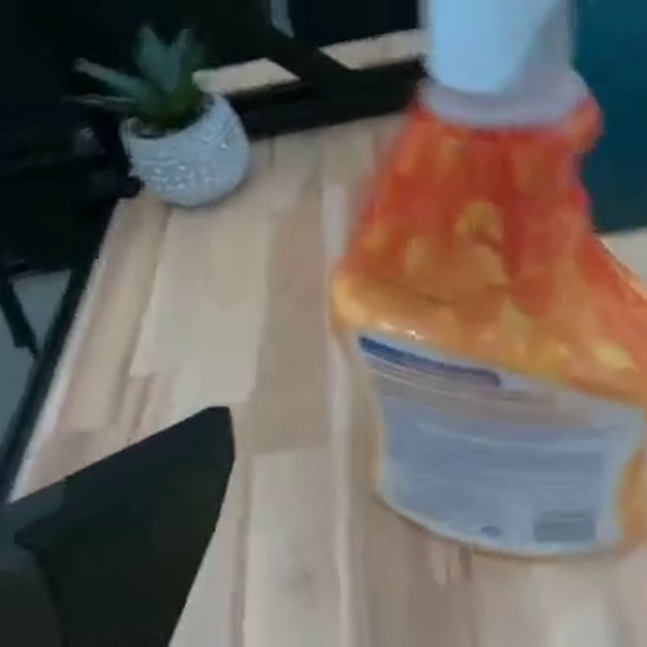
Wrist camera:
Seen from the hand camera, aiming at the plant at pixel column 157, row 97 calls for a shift up.
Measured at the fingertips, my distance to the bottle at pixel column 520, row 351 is 3.2in.
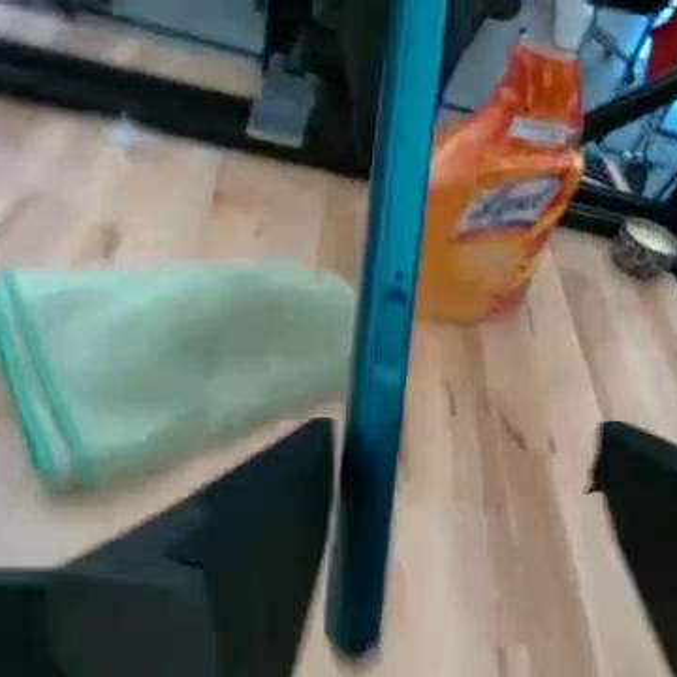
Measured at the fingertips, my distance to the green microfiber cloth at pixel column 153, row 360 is 10.6in.
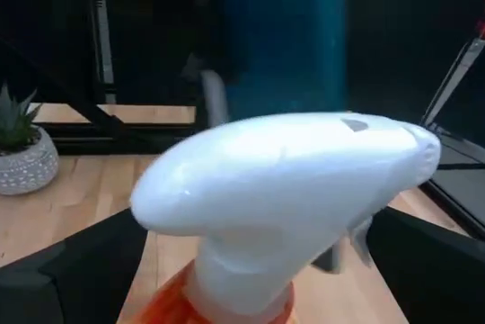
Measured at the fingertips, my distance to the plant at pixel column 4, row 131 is 14.8in.
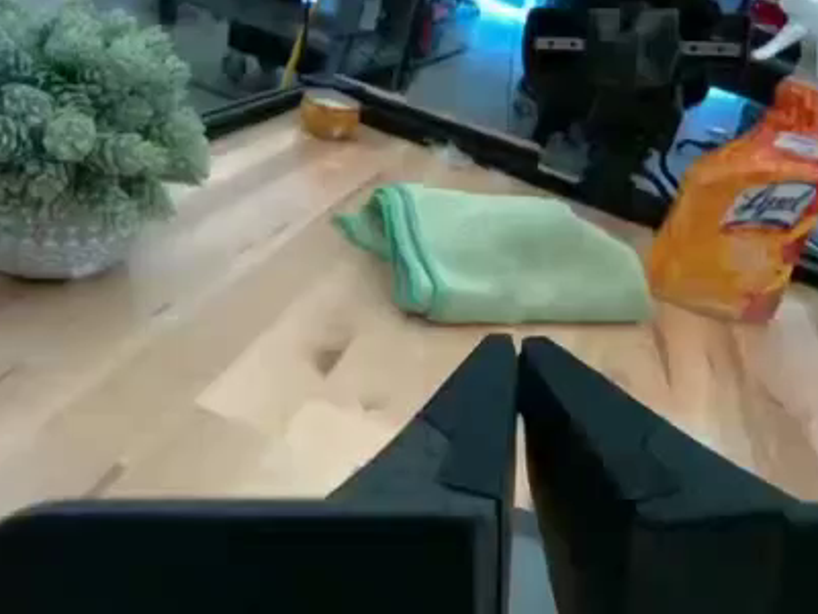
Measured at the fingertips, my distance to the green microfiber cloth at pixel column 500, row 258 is 14.4in.
